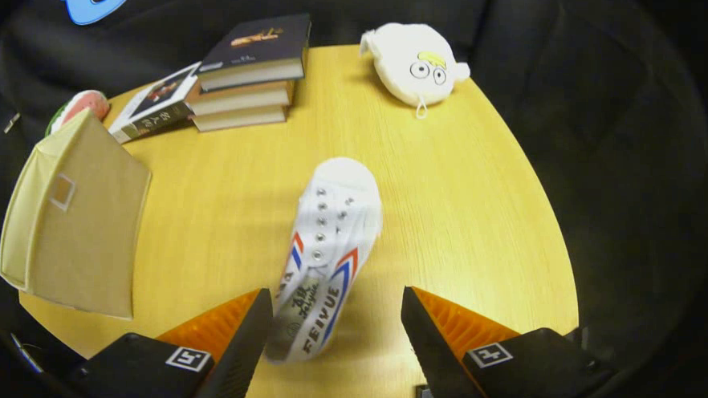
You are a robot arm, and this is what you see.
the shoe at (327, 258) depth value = 23.4 centimetres
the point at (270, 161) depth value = 35.2 centimetres
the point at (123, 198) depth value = 26.0 centimetres
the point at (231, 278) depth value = 26.6 centimetres
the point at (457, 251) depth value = 27.8 centimetres
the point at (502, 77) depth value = 67.5 centimetres
